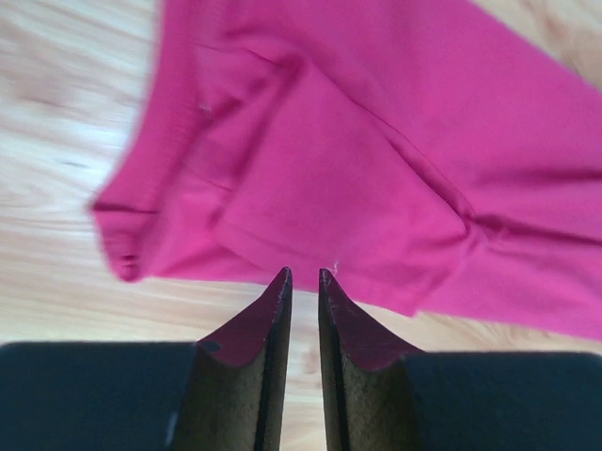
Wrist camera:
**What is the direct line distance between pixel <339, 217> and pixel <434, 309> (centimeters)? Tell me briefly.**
Around 12.7 centimetres, point to point.

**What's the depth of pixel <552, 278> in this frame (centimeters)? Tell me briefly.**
The camera is 32.2 centimetres from pixel <552, 278>.

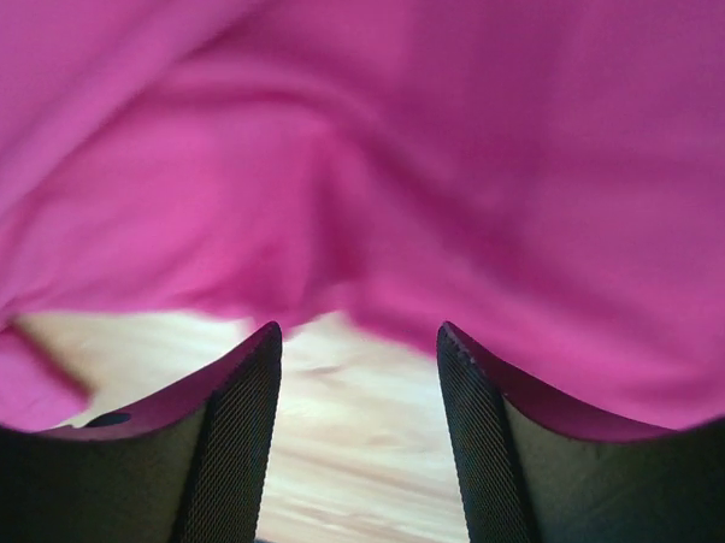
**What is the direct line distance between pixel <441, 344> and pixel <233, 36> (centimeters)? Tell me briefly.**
Around 11.4 centimetres, point to point.

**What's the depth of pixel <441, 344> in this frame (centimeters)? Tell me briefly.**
The camera is 15.2 centimetres from pixel <441, 344>.

